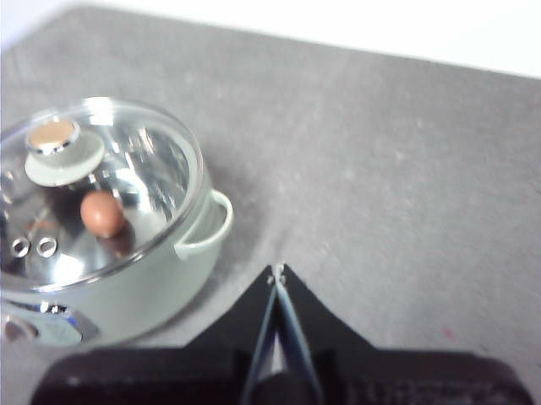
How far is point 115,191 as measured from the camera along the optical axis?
18.53 inches

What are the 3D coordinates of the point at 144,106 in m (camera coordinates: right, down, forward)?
(-0.147, -0.105, 0.423)

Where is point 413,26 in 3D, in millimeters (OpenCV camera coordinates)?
(248, -319, 697)

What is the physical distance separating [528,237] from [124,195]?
50.3 cm

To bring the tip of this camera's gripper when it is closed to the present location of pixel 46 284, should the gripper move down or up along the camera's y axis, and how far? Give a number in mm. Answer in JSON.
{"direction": "down", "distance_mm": 41}

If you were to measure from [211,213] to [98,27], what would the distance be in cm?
70.6

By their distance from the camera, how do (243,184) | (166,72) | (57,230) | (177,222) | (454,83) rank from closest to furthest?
1. (177,222)
2. (57,230)
3. (243,184)
4. (454,83)
5. (166,72)

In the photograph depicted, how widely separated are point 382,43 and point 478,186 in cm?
36.6

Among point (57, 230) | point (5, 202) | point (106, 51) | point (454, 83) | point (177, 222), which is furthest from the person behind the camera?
point (106, 51)

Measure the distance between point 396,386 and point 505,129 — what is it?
656 mm

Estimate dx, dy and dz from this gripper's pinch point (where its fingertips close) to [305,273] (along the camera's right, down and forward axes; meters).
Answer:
(0.034, 0.061, 0.321)

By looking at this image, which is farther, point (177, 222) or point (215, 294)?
point (215, 294)

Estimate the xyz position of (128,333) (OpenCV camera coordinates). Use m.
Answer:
(-0.146, 0.130, 0.374)

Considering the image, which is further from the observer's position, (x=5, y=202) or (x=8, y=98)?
(x=8, y=98)

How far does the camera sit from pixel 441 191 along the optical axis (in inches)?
20.63

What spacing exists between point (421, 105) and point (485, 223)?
244mm

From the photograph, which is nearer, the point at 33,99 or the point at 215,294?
the point at 215,294

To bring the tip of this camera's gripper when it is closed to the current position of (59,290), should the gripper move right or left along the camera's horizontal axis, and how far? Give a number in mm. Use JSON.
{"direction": "left", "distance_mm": 172}

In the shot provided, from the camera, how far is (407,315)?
0.417 metres

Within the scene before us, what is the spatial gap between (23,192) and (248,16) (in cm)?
58.6

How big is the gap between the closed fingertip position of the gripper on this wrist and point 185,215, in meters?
0.229

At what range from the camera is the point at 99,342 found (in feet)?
1.230

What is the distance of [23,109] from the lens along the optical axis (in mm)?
674

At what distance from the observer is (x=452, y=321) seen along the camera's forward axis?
0.411 m

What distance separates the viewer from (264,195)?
1.749 ft

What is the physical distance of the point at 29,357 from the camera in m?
0.401

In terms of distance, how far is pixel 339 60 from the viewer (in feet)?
2.422
